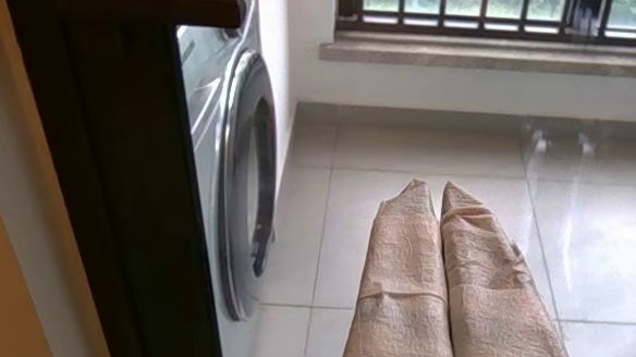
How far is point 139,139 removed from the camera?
605mm

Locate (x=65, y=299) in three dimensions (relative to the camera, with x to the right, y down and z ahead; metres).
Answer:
(-0.225, 0.112, 0.659)

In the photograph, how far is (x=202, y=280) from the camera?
68.9 cm

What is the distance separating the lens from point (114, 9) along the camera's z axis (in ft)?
1.55

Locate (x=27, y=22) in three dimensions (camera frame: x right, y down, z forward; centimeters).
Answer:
(-20.6, -11.0, 54.6)

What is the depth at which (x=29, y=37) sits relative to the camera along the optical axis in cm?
55.3

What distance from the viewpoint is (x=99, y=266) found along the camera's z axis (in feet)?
2.23

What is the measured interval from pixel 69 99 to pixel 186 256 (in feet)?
0.58

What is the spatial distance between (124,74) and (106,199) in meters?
0.13

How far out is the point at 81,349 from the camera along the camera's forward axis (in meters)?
0.69

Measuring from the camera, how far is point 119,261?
26.69 inches

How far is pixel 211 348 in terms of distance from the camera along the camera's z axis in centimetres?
74.5

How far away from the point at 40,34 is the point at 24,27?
0.45 inches

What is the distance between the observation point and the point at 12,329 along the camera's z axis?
0.62 meters

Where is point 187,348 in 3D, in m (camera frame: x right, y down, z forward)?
(-0.133, 0.181, 0.751)
